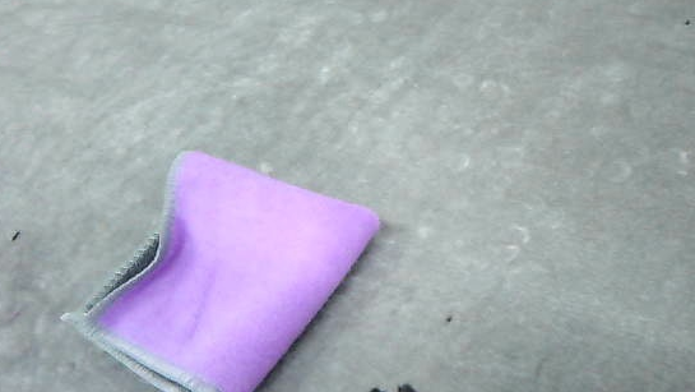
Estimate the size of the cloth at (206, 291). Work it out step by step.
Real size ≈ 12.4 cm
Edges: (144, 379), (284, 184)
Size in pixels = √((284 − 144)² + (379 − 184)²) = 240 px
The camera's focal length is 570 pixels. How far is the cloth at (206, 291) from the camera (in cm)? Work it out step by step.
Depth = focal length × real size ÷ size in pixels = 570 × 12.4 ÷ 240 = 29.4 cm
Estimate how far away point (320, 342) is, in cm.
28.1
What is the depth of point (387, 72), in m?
0.396
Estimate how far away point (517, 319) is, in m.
0.260
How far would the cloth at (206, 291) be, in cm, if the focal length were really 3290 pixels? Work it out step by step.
Depth = focal length × real size ÷ size in pixels = 3290 × 12.4 ÷ 240 = 170.0 cm
